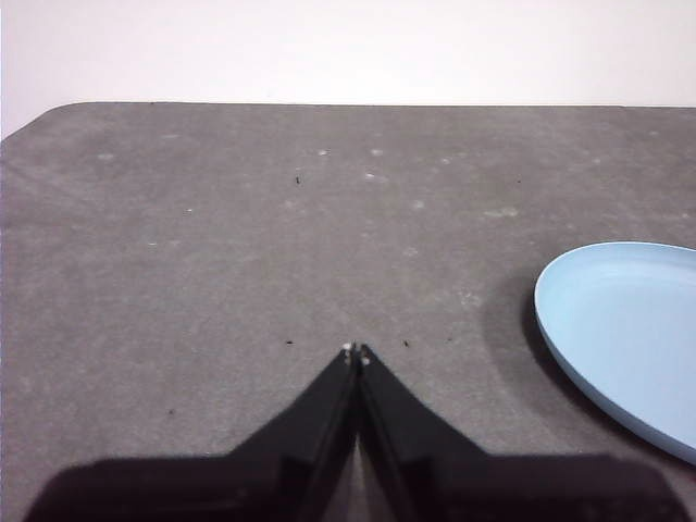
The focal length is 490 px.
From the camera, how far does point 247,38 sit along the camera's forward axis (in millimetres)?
691

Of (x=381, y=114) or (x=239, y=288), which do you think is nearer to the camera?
(x=239, y=288)

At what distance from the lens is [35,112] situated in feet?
2.338

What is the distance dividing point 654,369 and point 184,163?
18.32 inches

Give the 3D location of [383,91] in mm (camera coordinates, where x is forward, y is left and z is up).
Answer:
(749, -41, 258)

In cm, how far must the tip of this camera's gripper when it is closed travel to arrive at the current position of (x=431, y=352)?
18.1

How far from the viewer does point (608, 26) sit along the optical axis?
732 millimetres

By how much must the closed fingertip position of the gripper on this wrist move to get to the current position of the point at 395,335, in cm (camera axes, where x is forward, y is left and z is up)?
(18.3, -2.5, -2.0)

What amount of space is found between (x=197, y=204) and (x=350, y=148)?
0.215 metres

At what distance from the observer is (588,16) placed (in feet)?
2.368

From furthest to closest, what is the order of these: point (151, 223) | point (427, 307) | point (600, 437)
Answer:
point (151, 223)
point (427, 307)
point (600, 437)

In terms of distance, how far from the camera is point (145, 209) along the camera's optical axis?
0.442 meters

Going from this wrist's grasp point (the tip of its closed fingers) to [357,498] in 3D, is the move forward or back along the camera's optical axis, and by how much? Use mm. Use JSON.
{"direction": "forward", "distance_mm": 93}

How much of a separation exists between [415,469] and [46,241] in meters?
0.413

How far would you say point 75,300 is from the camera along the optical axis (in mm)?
330

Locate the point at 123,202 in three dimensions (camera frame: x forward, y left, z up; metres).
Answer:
(0.450, 0.212, 0.054)

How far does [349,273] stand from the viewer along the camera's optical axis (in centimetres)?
37.1

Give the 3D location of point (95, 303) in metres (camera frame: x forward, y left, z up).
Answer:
(0.328, 0.172, -0.028)

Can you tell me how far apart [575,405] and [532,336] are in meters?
0.056

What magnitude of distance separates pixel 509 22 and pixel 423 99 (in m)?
0.158

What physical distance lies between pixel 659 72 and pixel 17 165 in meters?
0.890

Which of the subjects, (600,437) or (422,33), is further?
(422,33)

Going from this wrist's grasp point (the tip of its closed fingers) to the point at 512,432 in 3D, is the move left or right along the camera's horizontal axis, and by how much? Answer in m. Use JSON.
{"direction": "right", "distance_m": 0.081}

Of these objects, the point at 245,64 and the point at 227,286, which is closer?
the point at 227,286

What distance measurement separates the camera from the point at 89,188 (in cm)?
47.2

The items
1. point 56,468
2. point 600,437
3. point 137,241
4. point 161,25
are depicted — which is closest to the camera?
point 56,468

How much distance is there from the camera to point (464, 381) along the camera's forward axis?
11.25 inches
